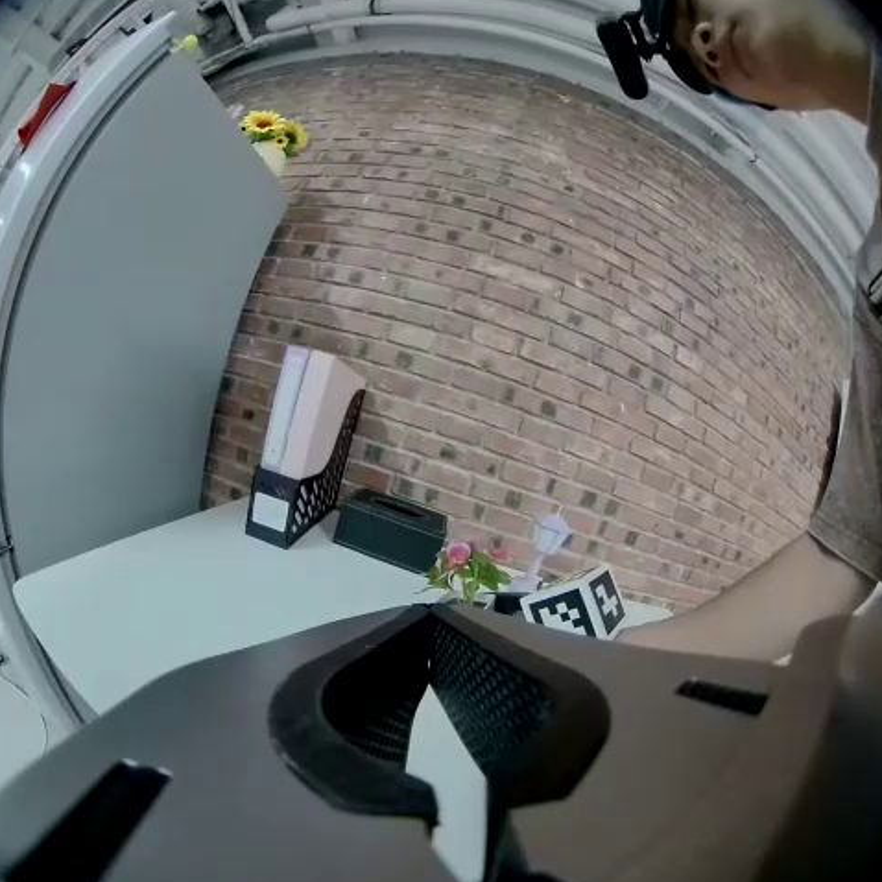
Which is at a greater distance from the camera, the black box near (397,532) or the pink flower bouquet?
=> The black box
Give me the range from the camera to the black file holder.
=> 50.3 centimetres
